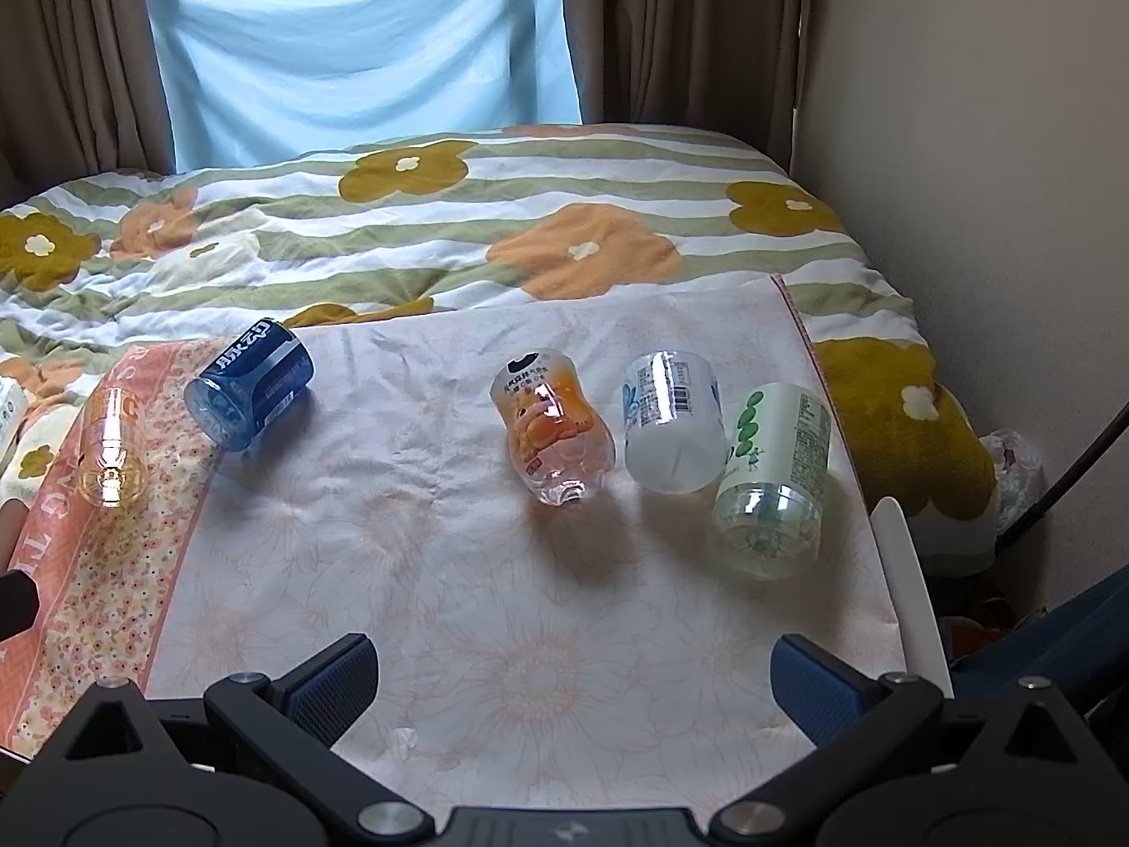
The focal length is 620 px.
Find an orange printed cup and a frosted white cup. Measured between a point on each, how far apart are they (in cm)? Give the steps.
Orange printed cup: at (557, 437), depth ≈ 33.4 cm
Frosted white cup: at (673, 433), depth ≈ 34.4 cm
Offset across the image ≈ 6.5 cm
Depth offset = 34.4 - 33.4 = 1.0 cm
Distance = √(offset across the image² + depth offset²) = √(6.5² + 1.0²) = 6.6 cm
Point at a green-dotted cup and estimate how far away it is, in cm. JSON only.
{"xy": [772, 482], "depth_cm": 30.8}
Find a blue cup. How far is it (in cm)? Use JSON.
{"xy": [252, 392], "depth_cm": 38.2}
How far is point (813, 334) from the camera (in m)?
0.673
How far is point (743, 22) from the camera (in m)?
1.089
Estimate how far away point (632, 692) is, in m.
0.303
